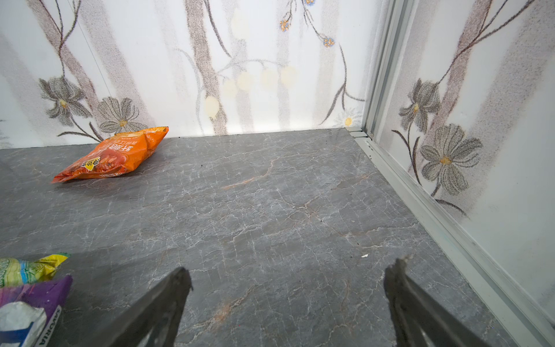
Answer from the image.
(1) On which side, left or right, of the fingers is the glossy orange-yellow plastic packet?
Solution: left
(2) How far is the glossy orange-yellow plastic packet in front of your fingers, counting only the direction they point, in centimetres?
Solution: 24
